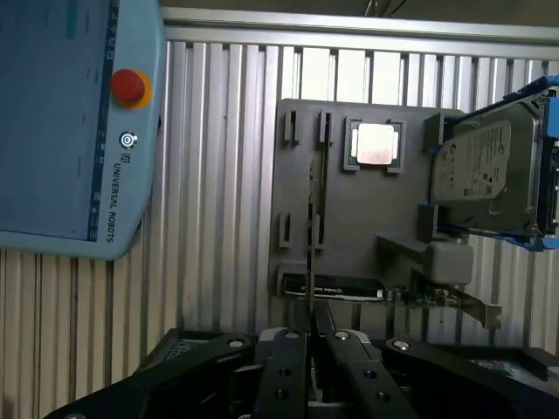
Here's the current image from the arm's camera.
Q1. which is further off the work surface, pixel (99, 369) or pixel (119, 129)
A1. pixel (119, 129)

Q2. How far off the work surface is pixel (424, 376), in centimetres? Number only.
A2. 29.1

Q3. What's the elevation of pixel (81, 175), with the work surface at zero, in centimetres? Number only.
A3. 3.4

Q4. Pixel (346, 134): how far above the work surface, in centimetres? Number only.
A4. 1.9

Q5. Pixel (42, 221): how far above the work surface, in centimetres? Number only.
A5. 3.2

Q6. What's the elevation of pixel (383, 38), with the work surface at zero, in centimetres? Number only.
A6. 0.0

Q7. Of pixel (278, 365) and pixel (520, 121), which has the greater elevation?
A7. pixel (278, 365)

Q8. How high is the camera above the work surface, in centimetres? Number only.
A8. 38.3

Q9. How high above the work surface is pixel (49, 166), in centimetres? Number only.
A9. 3.2

